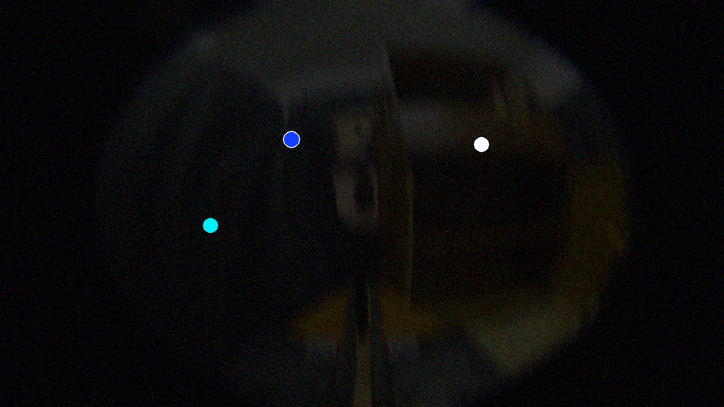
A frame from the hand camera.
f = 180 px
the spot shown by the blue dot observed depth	39.6 inches
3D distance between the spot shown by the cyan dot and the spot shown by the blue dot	30.0 inches
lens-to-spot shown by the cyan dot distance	19.9 inches
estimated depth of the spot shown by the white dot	13.4 inches
